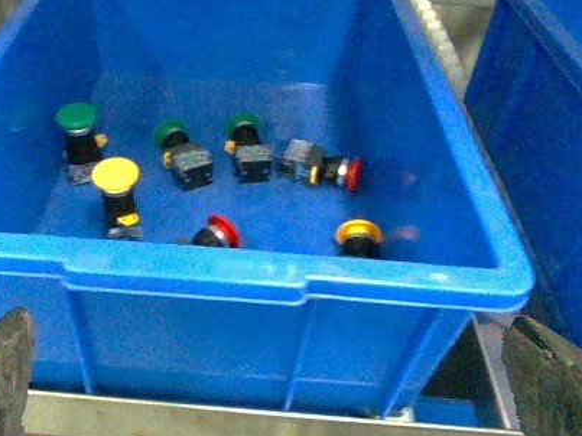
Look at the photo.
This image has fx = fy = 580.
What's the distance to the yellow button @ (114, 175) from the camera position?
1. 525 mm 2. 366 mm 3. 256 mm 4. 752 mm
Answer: 1.
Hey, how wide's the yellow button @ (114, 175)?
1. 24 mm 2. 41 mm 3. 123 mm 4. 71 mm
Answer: 2.
